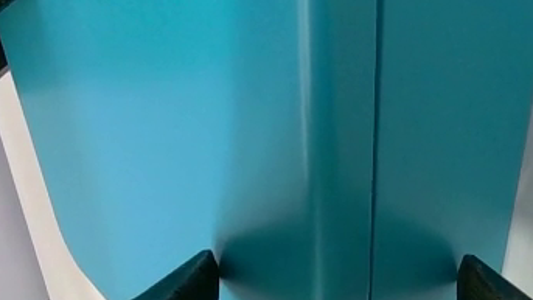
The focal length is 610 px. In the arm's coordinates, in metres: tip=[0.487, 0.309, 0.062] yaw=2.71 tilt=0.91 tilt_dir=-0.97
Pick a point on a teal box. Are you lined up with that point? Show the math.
Teal box: pixel (275, 38)
Spot straight below the gripper: (337, 265)
Gap right in the image ≈ 0.017 m (as if seen from straight overhead; perspective puts the point's pixel left of the landing spot)
Gap up in the image ≈ 0.062 m
Image right, in the arm's axes = (cos(yaw), sin(yaw)) = (cos(2.71), sin(2.71)) = (-0.908, 0.418)
Image up, in the arm's axes = (-sin(yaw), cos(yaw)) = (-0.418, -0.908)
Move = gap right × image right + gap up × image up = 0.017 × (-0.908, 0.418) + 0.062 × (-0.418, -0.908) = (-0.041, -0.049) m
Target = tip + move = (0.487, 0.309) + (-0.041, -0.049) = (0.446, 0.260) m
Distance to move = √((-0.041)² + (-0.049)²) = 0.064 m
Lined up (within 0.02 m)? 0.064 ≥ 0.02, so no
